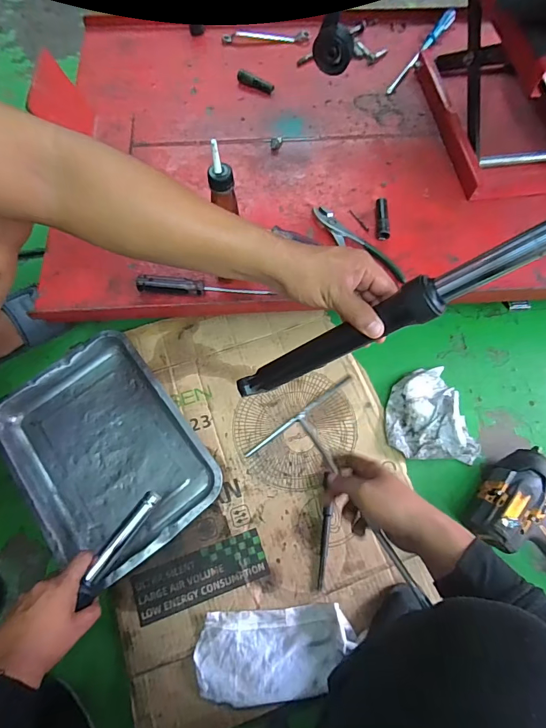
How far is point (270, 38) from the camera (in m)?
0.85
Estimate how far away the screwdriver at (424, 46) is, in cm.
83.7
